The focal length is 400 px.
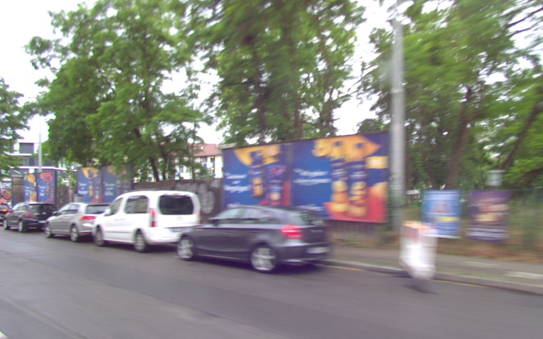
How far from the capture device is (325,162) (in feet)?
41.2

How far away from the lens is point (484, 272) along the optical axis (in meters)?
8.76

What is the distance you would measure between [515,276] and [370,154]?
5033 millimetres

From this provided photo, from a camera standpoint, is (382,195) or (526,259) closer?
(526,259)

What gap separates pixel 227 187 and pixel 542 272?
10995 millimetres

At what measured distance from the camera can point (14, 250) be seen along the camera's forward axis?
15.0 meters

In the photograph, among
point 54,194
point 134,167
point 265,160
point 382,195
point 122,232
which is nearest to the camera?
point 382,195

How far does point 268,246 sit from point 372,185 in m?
4.62

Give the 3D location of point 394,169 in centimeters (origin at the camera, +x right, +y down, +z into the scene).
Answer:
(345, 0, 1102)

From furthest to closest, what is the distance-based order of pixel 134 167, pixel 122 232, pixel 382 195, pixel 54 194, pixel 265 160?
1. pixel 54 194
2. pixel 134 167
3. pixel 265 160
4. pixel 122 232
5. pixel 382 195

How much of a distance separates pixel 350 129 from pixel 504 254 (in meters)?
21.6

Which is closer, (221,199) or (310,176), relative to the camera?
(310,176)

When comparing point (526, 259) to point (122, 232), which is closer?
point (526, 259)

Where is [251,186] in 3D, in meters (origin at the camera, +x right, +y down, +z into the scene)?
(-0.73, 0.61, 14.93)

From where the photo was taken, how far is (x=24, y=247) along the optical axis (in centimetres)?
1606

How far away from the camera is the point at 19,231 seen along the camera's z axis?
1959 cm

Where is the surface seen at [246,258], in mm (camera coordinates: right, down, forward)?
(-529, 1826, 8374)

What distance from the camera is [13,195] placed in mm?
37849

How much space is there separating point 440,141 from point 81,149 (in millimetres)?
21328

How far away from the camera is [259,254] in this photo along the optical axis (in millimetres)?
8137

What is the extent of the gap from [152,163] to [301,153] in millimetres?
13787

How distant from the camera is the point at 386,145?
11107mm

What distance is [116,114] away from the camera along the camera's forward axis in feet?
59.5
